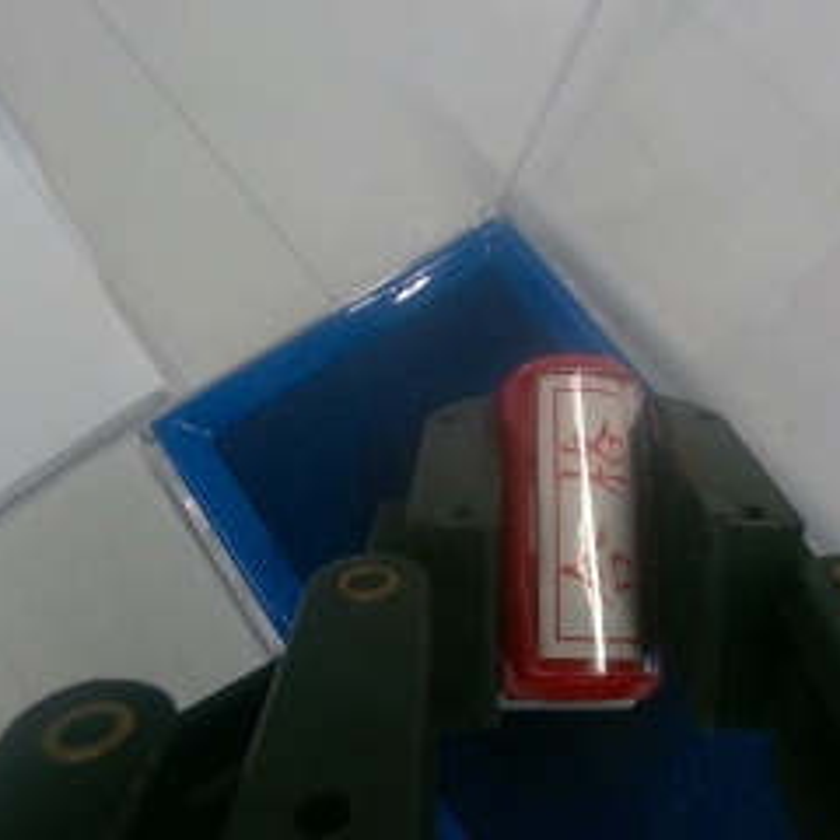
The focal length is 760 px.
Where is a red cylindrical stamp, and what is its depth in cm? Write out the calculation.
Pixel: (572, 463)
Edges: (568, 357), (581, 697)
Size in the image = √((581 − 568)² + (697 − 357)²) = 340 px
True size ≈ 4.3 cm
Distance from the camera = focal length × true size / size in the image = 760 × 4.3 / 340 = 9.6 cm
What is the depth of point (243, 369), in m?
0.145
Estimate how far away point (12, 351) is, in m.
0.159
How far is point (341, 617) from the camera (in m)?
0.066
